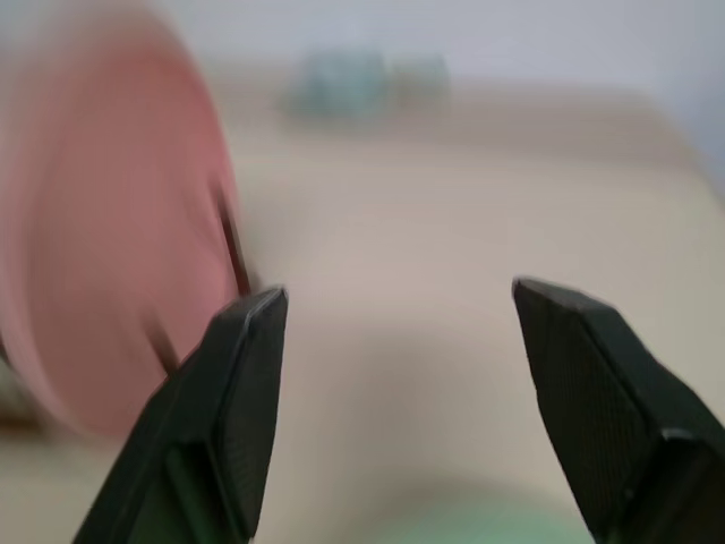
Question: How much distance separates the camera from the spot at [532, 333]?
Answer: Approximately 3.6in.

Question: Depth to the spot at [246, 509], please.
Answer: Approximately 2.6in.

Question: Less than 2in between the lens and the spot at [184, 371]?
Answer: No.

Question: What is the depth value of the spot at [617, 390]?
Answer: Approximately 2.4in.

